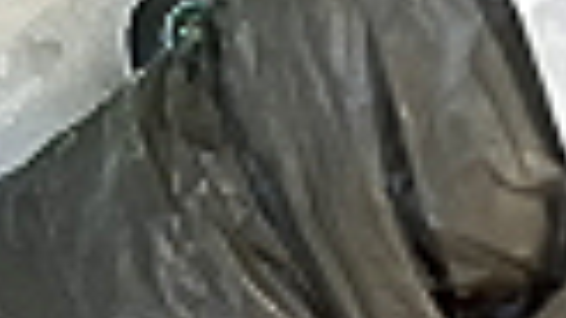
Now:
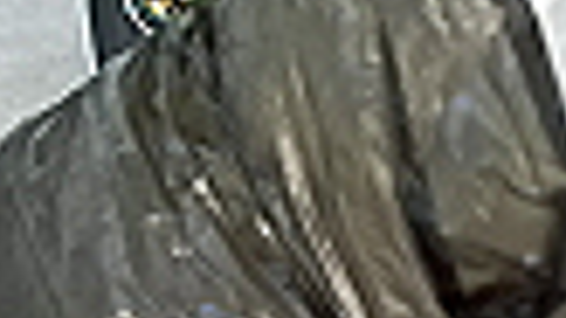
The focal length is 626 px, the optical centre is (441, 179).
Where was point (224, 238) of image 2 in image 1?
moved
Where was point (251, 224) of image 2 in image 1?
moved
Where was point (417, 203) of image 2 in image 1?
moved
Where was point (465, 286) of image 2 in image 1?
moved
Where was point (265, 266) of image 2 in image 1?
moved
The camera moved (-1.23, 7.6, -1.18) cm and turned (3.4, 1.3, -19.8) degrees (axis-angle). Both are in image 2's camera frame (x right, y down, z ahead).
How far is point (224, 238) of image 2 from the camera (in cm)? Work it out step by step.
In image 1: it moved, so can't triangulate
Estimated depth ~ 13.3 cm
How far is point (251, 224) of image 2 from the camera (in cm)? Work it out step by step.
In image 1: it moved, so can't triangulate
Estimated depth ~ 13.2 cm
